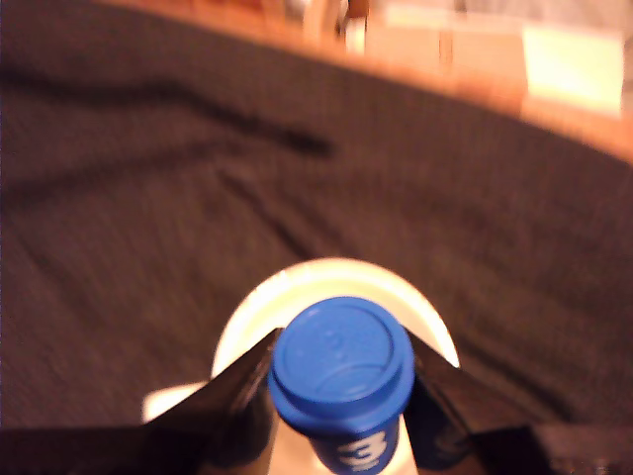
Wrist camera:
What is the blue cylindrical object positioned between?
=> The dark fingers of the gripper
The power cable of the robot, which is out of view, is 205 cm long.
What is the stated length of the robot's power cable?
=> The robot's power cable is 205 cm long.
Say which is more distant from the camera: the point at x=110, y=234 or the point at x=491, y=64.
=> point at x=491, y=64
Work out how far the point at x=271, y=42 is from the camera's viewpoint. Use mm. Just the number.
=> 304
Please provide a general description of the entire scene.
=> A gripper with dark fingers holds a blue, lidded cylindrical object marked with a white numeral. A pale, rounded item lies beneath it on a dark, wrinkled covering. The background beyond the edge of the covering is blurry and warmly lit.
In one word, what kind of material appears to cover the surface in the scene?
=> Fabric
distance camera the blue coffee capsule @ x=341, y=372
Use mm. Just the number.
=> 85
